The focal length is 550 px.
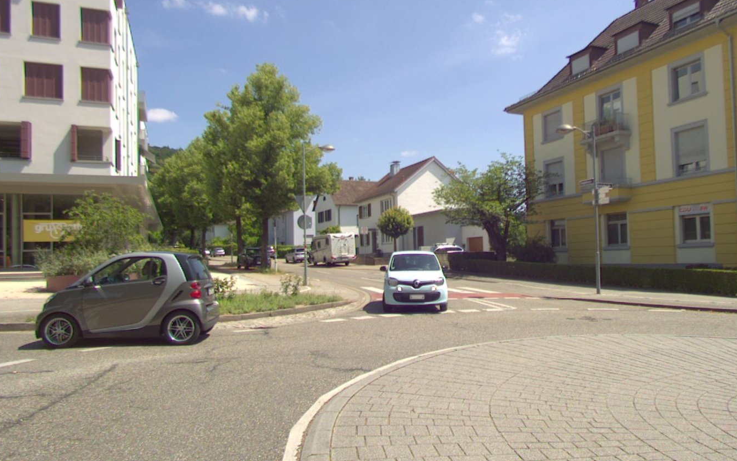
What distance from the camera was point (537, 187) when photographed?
30023 mm

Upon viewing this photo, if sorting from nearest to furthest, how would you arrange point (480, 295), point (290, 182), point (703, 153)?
point (480, 295) → point (703, 153) → point (290, 182)

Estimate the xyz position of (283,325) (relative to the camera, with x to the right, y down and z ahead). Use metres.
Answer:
(-1.91, 2.09, 12.66)

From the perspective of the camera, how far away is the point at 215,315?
9180 millimetres

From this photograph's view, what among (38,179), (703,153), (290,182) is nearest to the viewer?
(703,153)

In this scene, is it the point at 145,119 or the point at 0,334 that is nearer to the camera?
the point at 0,334

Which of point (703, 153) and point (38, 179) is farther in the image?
point (38, 179)

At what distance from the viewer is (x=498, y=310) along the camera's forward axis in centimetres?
1452

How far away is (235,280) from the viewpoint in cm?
937

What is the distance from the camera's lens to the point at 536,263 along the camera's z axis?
95.8 ft

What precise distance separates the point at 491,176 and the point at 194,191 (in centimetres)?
4270

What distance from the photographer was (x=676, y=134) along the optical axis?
81.9 feet

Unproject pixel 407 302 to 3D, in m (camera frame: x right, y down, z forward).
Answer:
(1.00, 1.76, 13.81)

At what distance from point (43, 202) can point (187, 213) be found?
37011 millimetres

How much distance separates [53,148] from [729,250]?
30.8 m

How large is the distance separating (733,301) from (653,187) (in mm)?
12040

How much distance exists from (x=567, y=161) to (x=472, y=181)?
571 centimetres

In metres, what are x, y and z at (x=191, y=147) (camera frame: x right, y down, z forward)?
(-21.35, -9.74, 68.02)

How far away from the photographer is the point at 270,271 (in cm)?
3296

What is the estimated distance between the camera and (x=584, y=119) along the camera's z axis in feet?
99.5

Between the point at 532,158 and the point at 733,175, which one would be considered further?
the point at 532,158

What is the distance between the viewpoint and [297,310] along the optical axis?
14.2 m

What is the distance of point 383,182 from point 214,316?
54.3 meters
